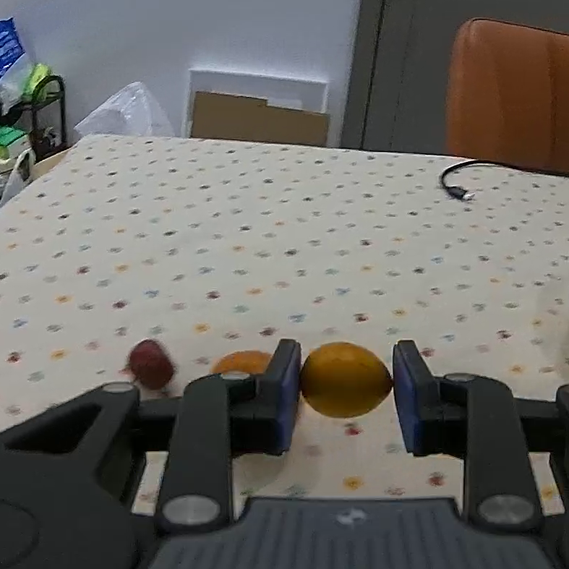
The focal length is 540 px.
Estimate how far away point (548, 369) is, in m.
0.287
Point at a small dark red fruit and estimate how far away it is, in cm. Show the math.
Location: (148, 361)
Edge pixels: (133, 347), (169, 383)
Apparent size = sqrt((169 - 133)^2 + (383 - 347)^2) = 51 px
Real size: about 2.3 cm
Distance from the camera = focal length * real size / apparent size = 540 * 2.3 / 51 = 24.4 cm
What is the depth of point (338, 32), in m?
1.624
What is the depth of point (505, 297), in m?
0.349
